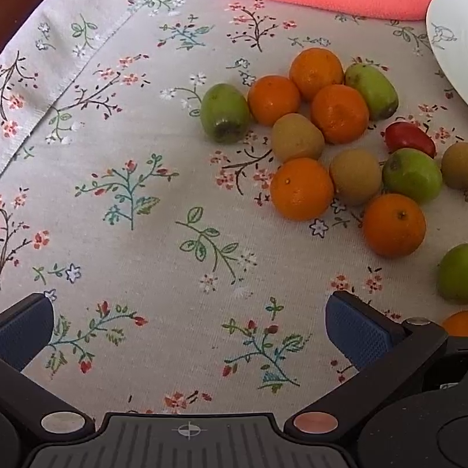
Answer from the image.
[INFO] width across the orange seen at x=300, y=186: 0.031 meters
